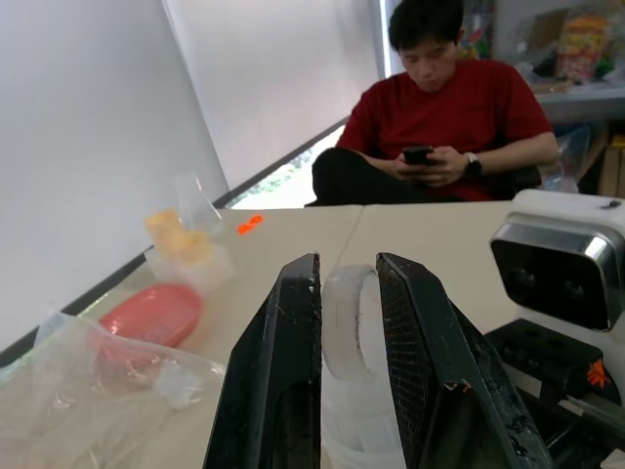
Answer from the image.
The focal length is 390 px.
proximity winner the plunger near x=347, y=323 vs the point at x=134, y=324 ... The plunger near x=347, y=323
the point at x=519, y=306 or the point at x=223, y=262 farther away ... The point at x=223, y=262
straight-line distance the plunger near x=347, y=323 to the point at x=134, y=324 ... 19 inches
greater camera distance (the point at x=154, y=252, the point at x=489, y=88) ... The point at x=489, y=88
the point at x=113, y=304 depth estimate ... 23 inches
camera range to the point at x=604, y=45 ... 54 inches
